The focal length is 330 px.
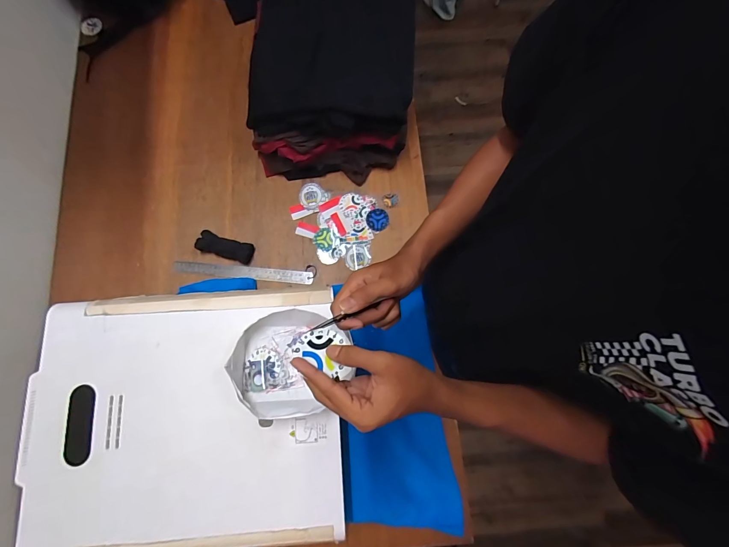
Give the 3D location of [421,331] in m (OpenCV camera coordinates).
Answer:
(0.119, 0.122, 0.692)

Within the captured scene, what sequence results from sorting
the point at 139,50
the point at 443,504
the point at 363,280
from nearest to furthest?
1. the point at 363,280
2. the point at 443,504
3. the point at 139,50

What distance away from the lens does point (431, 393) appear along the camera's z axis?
341 millimetres

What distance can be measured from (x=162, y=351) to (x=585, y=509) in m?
1.628

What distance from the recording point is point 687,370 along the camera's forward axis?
20.7 centimetres

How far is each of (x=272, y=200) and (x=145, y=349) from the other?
0.420 meters

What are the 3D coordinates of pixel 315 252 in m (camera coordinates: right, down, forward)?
(-0.115, -0.050, 0.781)

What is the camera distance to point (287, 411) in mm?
501

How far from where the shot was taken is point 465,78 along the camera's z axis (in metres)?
1.817

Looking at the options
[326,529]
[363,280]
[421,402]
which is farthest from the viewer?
[326,529]

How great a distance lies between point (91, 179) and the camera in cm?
83.8

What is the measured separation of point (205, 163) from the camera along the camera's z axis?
82.3 centimetres

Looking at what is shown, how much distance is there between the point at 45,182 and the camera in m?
0.805

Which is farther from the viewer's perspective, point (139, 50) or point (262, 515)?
point (139, 50)

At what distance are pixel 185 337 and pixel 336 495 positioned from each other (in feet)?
1.197

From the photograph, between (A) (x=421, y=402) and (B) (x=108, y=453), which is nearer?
(A) (x=421, y=402)

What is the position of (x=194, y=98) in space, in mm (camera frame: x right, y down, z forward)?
(-445, -458, 866)

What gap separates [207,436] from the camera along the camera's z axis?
54.9 centimetres

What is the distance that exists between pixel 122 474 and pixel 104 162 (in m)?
0.736

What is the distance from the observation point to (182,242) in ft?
2.594

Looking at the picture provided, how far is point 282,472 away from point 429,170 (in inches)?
57.63

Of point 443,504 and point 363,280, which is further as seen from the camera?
point 443,504

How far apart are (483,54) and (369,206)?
163.0 cm
